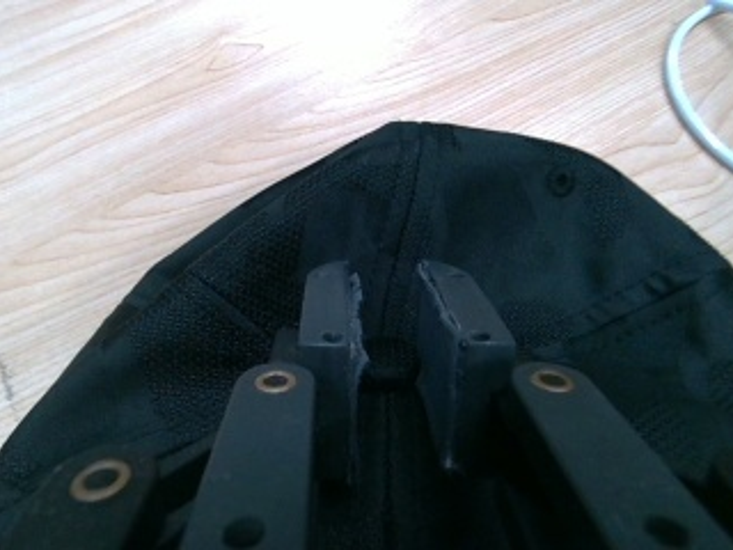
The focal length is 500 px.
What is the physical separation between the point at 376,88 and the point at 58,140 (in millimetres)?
153

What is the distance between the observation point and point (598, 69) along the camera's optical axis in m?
0.262

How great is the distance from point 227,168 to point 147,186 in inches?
1.43

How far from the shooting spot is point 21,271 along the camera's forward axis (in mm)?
195

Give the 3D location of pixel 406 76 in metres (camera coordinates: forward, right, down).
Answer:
(0.251, 0.020, -0.099)

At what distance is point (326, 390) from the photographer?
79 mm

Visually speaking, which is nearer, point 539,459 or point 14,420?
point 539,459

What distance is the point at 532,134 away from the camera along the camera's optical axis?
242 millimetres

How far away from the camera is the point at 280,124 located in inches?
9.19

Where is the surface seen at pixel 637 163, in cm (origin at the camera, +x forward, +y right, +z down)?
(24.0, 12.6, -5.2)

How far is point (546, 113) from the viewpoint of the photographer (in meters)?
0.248

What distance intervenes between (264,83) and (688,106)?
0.678 ft

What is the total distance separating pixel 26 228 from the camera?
20.3 cm

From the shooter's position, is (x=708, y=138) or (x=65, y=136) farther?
(x=708, y=138)

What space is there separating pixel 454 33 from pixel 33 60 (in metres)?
0.217

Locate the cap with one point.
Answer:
(557,241)

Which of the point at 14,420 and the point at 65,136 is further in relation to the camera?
the point at 65,136

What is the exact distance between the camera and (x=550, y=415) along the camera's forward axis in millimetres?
65
